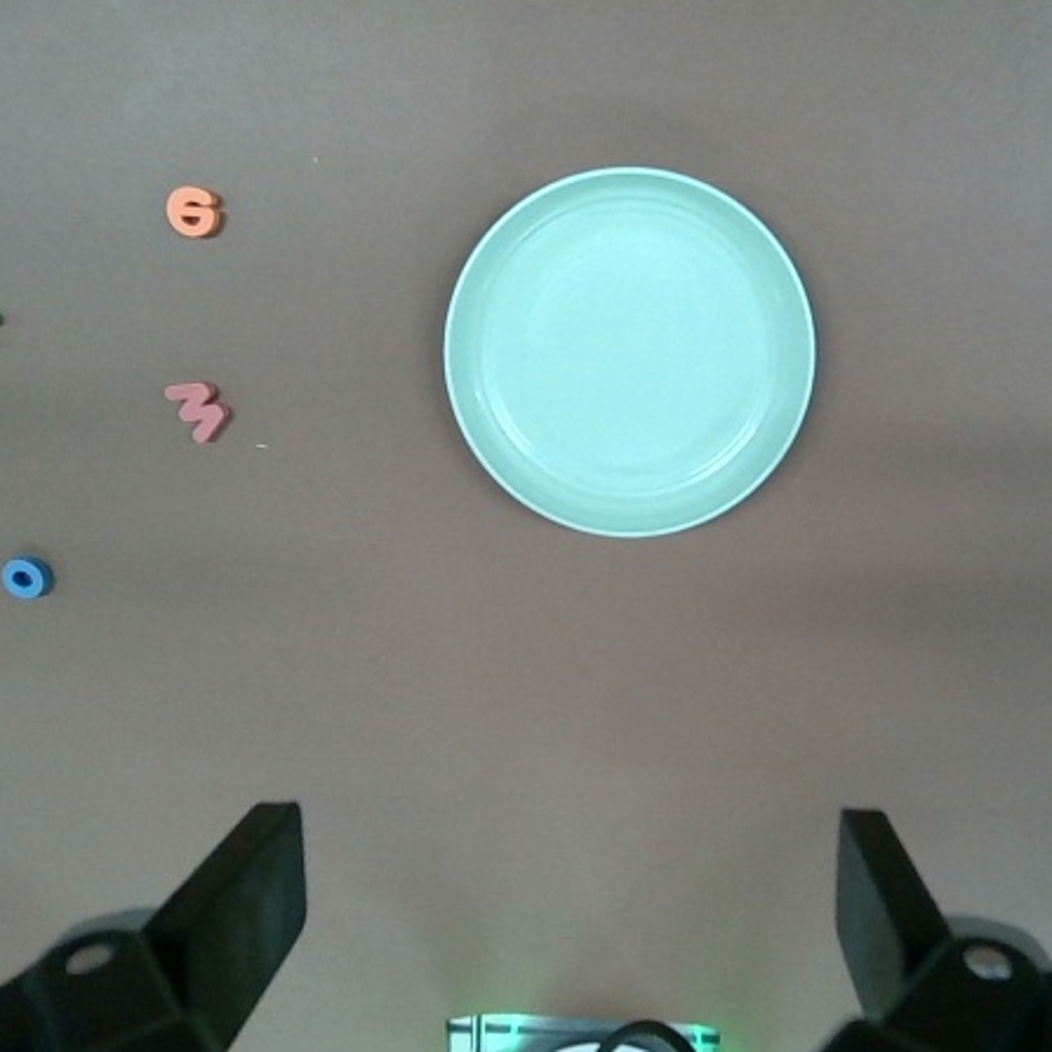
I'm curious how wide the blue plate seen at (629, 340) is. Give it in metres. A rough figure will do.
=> roughly 0.20 metres
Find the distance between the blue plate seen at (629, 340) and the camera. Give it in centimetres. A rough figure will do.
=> Approximately 51 centimetres.
